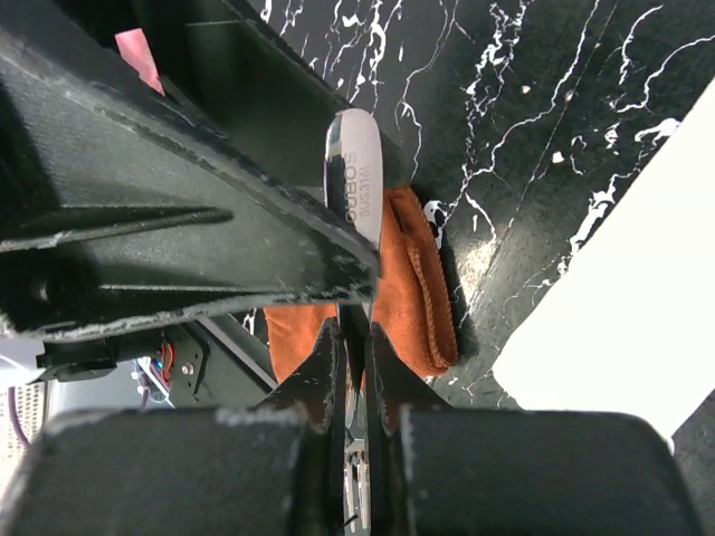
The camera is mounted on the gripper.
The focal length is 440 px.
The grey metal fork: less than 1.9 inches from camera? No
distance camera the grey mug This image doesn't seem to have a grey mug in it.
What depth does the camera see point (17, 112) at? 3.1 inches from the camera.
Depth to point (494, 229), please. Maybe 11.5 inches.
